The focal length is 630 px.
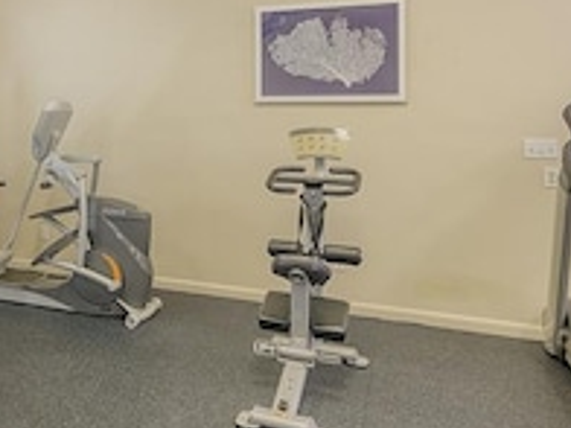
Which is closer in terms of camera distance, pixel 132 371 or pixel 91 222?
pixel 132 371

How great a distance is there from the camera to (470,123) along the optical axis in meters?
4.69

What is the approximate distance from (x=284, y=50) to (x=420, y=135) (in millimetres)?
1034

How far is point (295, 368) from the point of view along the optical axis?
3.43 meters

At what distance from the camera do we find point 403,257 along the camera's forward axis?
4839mm

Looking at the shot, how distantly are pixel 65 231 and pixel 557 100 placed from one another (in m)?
3.28

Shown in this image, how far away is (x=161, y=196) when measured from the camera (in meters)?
4.99

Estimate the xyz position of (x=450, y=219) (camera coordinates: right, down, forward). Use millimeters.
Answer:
(901, -7, 4782)

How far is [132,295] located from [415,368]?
5.34 ft

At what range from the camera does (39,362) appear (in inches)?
135

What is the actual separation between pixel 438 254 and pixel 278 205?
3.33ft

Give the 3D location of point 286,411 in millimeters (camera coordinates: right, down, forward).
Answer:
(-70, 861, 3165)

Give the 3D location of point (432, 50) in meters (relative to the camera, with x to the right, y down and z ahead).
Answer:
(0.83, -1.09, 4.65)

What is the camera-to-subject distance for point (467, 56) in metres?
4.63

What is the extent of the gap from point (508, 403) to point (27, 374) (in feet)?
7.60

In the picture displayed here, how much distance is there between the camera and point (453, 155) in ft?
15.5

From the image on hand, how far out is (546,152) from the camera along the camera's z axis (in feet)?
15.3

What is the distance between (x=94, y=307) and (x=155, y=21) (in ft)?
7.34

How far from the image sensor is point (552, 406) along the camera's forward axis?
3782mm
